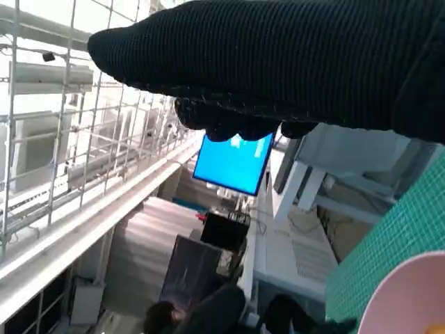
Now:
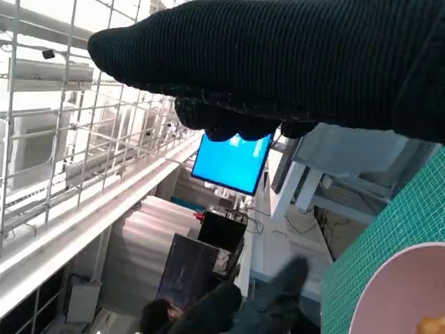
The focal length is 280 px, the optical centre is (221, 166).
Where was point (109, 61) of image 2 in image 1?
on the gripper
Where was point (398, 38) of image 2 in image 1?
on the gripper
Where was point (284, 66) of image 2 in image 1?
on the gripper
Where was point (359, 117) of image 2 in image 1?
on the gripper
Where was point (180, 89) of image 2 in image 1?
on the gripper
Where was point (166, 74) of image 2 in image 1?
on the gripper
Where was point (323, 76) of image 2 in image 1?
on the gripper
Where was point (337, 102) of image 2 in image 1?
on the gripper
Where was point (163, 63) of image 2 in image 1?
on the gripper
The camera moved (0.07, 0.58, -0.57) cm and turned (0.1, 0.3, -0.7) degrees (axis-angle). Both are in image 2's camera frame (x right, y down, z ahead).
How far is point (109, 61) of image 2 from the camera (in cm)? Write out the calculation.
Match in image 1: it moves with the camera, so can't triangulate
Depth ≈ 7.7 cm
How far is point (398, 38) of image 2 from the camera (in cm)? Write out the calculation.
Match in image 1: it moves with the camera, so can't triangulate
Depth ≈ 5.2 cm
